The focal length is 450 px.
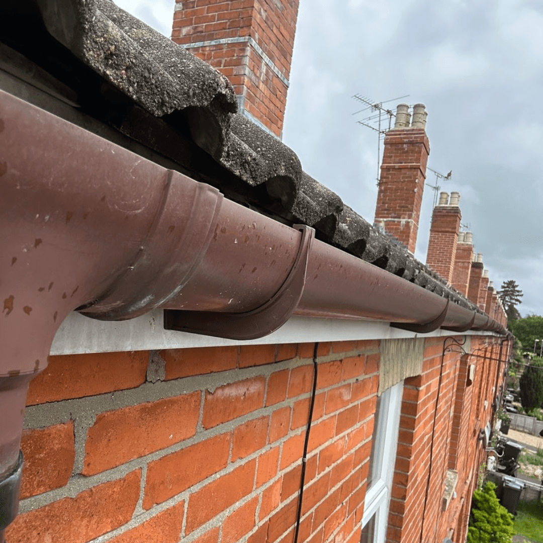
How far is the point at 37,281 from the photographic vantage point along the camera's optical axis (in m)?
0.41

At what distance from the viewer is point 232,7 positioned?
3.85 metres

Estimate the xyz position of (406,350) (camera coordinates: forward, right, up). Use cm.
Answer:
(301, 90, -53)

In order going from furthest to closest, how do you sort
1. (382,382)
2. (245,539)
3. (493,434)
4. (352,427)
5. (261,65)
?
1. (493,434)
2. (261,65)
3. (382,382)
4. (352,427)
5. (245,539)

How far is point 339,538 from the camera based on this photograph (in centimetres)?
207

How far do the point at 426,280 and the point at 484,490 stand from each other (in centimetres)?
1286

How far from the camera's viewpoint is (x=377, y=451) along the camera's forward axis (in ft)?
11.2

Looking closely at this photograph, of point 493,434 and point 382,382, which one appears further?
point 493,434

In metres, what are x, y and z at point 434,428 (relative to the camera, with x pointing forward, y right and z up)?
(4.46, 1.60, -1.55)

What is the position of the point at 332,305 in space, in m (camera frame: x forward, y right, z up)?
(1.03, 0.14, -0.08)

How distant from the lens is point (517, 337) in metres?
45.7

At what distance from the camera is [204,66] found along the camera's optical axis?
0.67m

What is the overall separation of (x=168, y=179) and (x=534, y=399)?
108 ft

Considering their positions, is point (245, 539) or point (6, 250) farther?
point (245, 539)

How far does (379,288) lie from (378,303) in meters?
0.08

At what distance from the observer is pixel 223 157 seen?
750 mm

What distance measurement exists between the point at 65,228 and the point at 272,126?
4192 millimetres

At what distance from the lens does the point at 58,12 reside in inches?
17.3

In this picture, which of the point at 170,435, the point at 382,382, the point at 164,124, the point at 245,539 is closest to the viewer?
the point at 164,124

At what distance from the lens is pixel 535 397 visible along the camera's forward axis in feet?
91.7

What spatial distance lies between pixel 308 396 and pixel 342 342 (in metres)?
0.35

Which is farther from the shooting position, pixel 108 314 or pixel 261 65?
pixel 261 65

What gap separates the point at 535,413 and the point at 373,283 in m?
32.1
